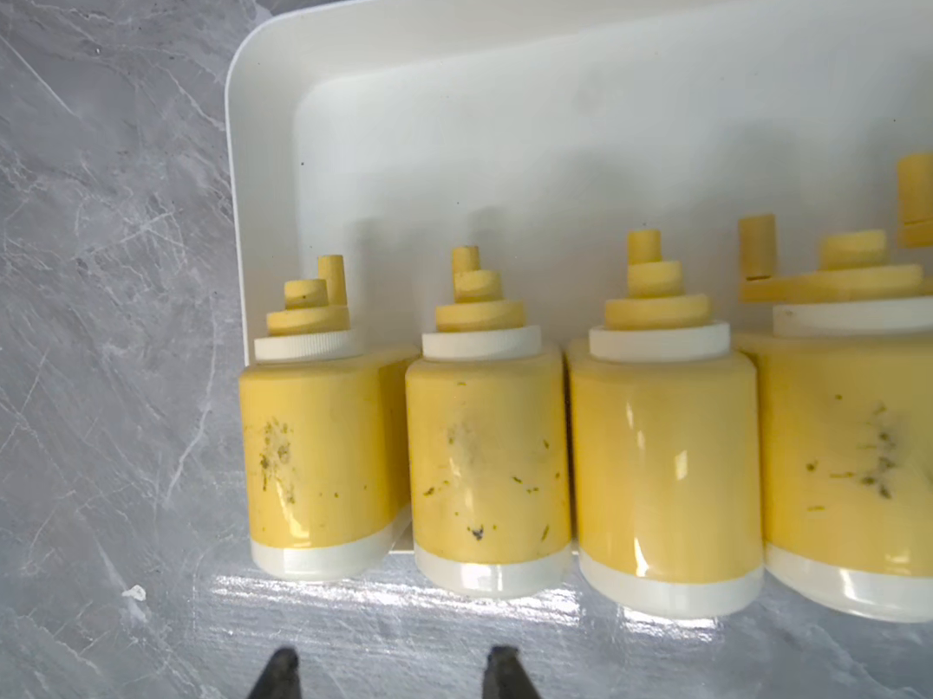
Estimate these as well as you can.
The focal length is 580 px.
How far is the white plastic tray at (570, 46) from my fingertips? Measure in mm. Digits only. 215
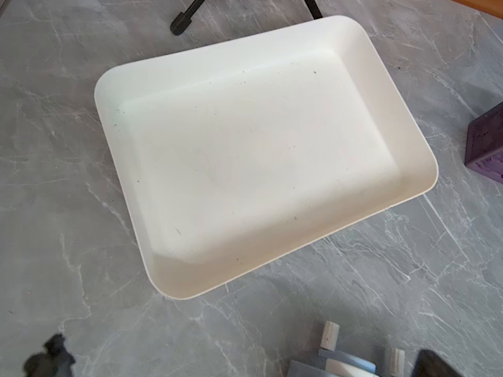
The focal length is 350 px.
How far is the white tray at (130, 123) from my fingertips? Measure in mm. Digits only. 264
